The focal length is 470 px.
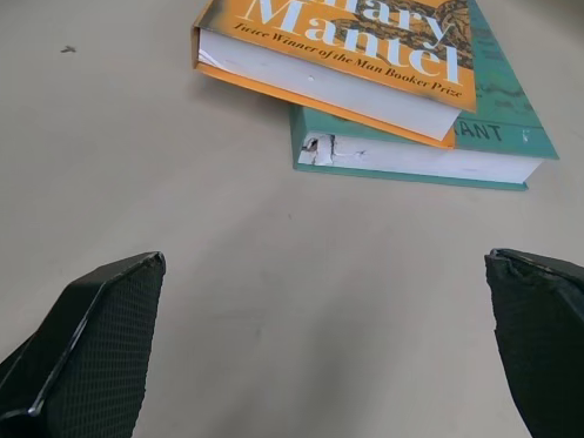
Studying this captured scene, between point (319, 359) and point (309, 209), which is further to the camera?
point (309, 209)

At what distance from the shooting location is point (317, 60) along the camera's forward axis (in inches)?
9.71

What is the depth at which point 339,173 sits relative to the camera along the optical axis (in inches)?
11.30

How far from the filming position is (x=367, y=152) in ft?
0.934

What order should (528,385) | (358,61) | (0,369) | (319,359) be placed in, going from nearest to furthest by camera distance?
(0,369), (528,385), (319,359), (358,61)

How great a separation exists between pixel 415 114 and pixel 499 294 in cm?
18.5

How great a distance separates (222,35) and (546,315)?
0.714ft

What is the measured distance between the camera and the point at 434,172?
30.3 centimetres

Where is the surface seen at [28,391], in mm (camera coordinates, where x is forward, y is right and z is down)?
(57, -33, 22)

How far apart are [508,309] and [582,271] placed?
0.017m

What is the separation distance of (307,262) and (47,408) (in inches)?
7.37

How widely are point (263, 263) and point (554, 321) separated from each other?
0.167m

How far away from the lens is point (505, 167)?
0.998ft

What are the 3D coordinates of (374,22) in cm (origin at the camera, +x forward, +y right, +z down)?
(28.3, 5.0, -12.0)

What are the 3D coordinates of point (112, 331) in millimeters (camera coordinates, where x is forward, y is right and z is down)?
(73, -29, 18)

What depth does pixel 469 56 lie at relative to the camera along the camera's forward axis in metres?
0.288

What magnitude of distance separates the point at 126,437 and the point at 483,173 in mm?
286

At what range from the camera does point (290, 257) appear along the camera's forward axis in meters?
0.239

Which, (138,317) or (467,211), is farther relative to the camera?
(467,211)

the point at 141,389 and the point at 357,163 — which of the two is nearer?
the point at 141,389

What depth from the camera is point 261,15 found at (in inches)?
10.29

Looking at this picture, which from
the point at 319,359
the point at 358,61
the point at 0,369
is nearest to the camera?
the point at 0,369

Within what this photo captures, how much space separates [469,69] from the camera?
27.9 centimetres
